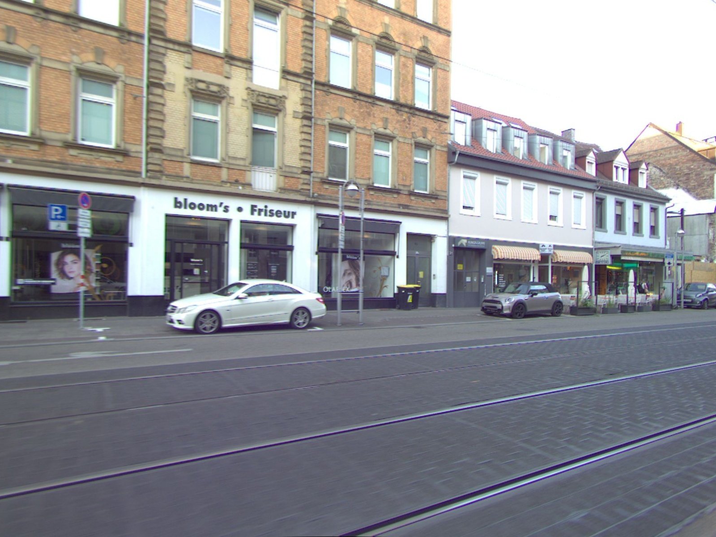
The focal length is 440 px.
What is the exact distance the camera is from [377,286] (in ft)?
69.7

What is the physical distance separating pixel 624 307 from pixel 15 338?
24.7 metres

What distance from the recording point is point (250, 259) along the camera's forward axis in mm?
16746

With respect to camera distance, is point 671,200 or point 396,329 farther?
point 671,200

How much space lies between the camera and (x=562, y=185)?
27.1 meters

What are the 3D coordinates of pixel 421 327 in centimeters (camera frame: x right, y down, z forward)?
(193, 174, 1356)

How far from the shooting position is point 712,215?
126 feet

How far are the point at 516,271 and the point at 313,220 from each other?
15535 millimetres

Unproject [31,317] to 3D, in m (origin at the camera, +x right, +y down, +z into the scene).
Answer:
(-9.64, 1.38, 12.56)

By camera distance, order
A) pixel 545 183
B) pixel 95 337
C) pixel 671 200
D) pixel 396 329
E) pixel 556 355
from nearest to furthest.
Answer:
pixel 556 355, pixel 95 337, pixel 396 329, pixel 545 183, pixel 671 200

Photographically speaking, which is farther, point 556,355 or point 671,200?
point 671,200

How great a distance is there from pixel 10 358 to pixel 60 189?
24.2 feet

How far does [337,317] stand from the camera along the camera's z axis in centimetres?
1408

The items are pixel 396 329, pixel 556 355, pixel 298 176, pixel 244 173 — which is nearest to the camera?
pixel 556 355

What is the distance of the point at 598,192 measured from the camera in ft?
95.6

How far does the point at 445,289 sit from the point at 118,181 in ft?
48.9

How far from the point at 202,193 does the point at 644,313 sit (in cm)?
1962

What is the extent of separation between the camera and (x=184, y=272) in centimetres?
1525

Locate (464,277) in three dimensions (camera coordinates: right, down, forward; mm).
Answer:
(5470, 446, 23021)

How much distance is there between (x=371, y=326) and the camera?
1380 cm

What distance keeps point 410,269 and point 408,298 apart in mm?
1931

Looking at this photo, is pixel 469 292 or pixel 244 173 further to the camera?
pixel 469 292

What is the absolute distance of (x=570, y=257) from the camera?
2657cm
